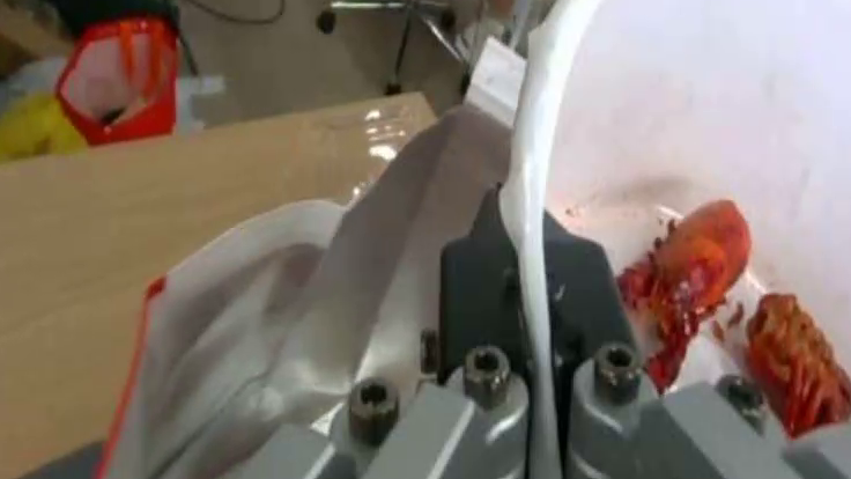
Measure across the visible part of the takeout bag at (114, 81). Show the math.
Real size ≈ 30.4 cm
Edge pixels: (57, 91), (176, 72)
Size in the image = sqrt((176 - 57)^2 + (91 - 72)^2) = 121 px
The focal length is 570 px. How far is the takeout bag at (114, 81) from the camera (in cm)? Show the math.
Distance = focal length * real size / size in the image = 570 * 30.4 / 121 = 143.2 cm
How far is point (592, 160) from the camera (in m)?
0.201
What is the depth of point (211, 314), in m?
0.273
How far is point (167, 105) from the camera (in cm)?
149.9
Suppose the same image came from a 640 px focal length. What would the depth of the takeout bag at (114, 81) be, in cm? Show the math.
Distance = focal length * real size / size in the image = 640 * 30.4 / 121 = 160.8 cm
